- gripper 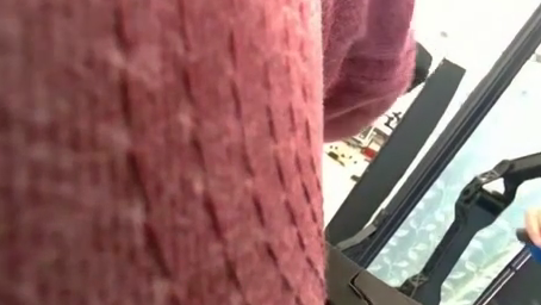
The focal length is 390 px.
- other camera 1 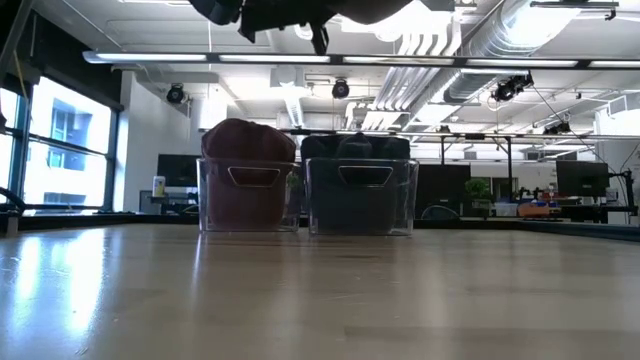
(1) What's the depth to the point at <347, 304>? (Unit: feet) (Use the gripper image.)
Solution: 0.2 feet.
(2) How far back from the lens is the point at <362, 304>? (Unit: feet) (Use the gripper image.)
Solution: 0.2 feet.
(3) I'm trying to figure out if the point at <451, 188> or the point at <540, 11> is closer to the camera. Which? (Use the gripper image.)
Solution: The point at <540, 11>.
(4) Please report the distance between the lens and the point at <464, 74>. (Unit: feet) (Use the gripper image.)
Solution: 8.3 feet.
